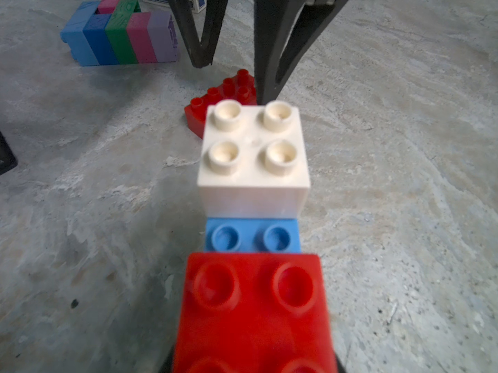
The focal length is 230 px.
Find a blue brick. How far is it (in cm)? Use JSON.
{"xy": [71, 34], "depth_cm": 21.6}
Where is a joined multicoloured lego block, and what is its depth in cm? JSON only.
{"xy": [111, 34], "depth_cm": 21.7}
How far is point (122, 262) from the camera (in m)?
0.13
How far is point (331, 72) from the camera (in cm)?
22.6
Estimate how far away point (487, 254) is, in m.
0.13
